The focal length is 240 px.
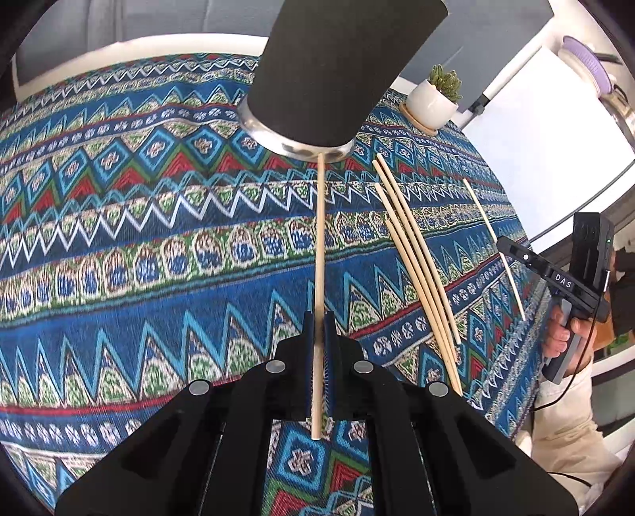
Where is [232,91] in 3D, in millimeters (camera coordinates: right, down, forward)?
(-82, -164, 189)

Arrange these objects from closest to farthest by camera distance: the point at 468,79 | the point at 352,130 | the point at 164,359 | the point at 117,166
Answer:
1. the point at 164,359
2. the point at 117,166
3. the point at 352,130
4. the point at 468,79

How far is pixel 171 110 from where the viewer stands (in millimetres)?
150

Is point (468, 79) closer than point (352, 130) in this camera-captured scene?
No

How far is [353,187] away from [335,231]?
0.167ft

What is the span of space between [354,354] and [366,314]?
2.36 inches

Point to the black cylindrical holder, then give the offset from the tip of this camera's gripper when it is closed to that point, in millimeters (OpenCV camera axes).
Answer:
(330, 72), offset (9, -153, -8)

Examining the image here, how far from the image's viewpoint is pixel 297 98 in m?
0.143

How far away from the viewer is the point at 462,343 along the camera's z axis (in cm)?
17.5

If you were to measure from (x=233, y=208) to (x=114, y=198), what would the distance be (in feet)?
0.261

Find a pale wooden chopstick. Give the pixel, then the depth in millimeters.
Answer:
[320, 238], 141 millimeters

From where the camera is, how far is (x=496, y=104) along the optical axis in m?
0.532

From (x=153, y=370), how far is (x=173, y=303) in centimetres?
3.5

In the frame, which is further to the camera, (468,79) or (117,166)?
(468,79)

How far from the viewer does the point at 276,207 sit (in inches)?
6.08

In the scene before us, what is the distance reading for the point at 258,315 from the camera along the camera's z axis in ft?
0.399

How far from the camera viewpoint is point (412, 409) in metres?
0.063

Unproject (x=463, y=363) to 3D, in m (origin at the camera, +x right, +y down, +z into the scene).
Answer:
(0.125, 0.089, 0.166)

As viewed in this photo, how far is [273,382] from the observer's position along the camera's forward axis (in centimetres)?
7.1
